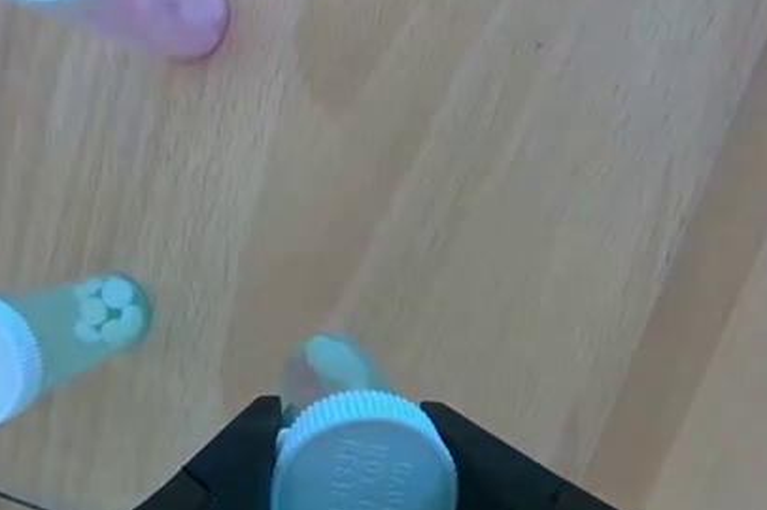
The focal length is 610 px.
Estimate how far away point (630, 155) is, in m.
0.14
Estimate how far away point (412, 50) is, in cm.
14.5
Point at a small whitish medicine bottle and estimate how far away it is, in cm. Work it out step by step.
Pixel: (363, 492)
Opposite edges: (278, 457), (456, 476)
Size in pixels = √((456 − 278)² + (476 − 457)²) = 179 px
Physical size ≈ 2.4 cm
Distance = focal length × physical size / size in pixels = 610 × 2.4 / 179 = 8.2 cm
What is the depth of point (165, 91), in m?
0.16
